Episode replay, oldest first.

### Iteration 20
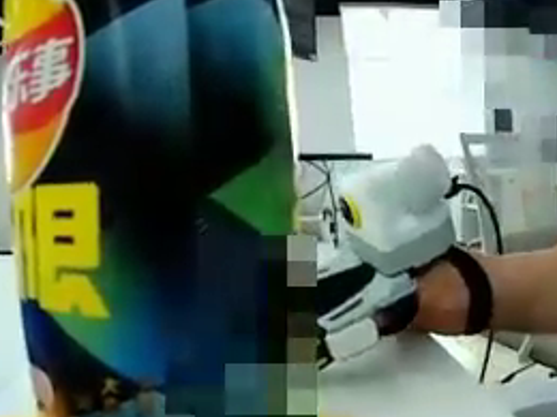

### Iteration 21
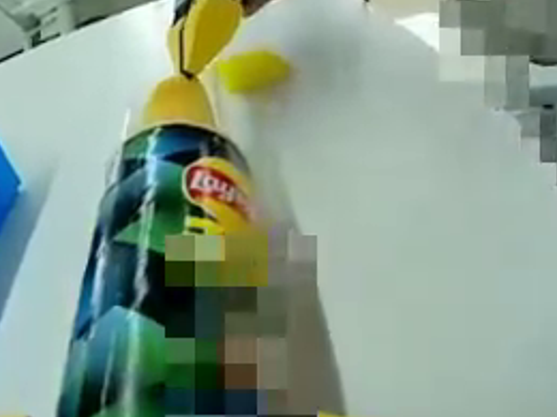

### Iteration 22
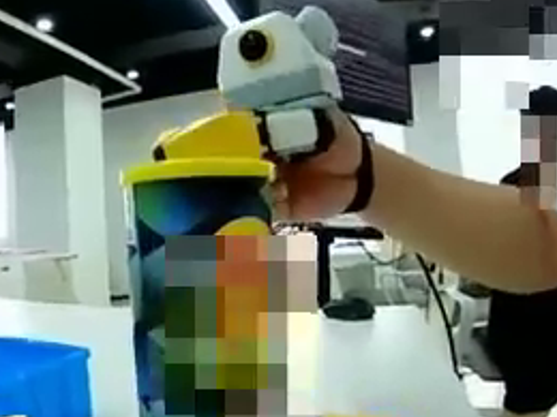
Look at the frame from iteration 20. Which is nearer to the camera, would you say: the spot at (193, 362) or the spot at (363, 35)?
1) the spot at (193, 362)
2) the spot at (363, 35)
1) the spot at (193, 362)
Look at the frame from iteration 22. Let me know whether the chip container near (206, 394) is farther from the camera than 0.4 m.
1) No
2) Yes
1) No
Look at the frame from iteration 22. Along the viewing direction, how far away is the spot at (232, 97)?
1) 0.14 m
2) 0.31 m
2) 0.31 m
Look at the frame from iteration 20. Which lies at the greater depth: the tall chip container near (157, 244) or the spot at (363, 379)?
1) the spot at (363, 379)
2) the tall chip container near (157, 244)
1) the spot at (363, 379)
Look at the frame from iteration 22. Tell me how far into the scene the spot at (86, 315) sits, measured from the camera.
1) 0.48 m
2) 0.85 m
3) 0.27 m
2) 0.85 m
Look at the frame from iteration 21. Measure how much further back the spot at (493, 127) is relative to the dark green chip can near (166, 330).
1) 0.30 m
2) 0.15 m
2) 0.15 m
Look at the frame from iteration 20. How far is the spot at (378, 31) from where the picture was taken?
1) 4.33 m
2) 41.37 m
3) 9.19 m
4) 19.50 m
1) 4.33 m
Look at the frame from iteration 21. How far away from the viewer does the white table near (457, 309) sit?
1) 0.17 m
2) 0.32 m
1) 0.17 m
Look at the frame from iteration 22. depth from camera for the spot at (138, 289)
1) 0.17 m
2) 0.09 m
1) 0.17 m
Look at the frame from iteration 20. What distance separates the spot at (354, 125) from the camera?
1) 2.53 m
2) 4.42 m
2) 4.42 m
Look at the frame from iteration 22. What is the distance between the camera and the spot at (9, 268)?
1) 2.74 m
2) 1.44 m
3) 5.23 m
1) 2.74 m
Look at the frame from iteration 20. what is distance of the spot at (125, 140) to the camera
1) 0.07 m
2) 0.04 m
1) 0.07 m
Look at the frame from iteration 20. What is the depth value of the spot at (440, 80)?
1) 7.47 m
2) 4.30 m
2) 4.30 m
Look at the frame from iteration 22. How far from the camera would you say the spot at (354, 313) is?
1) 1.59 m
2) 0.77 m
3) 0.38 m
2) 0.77 m
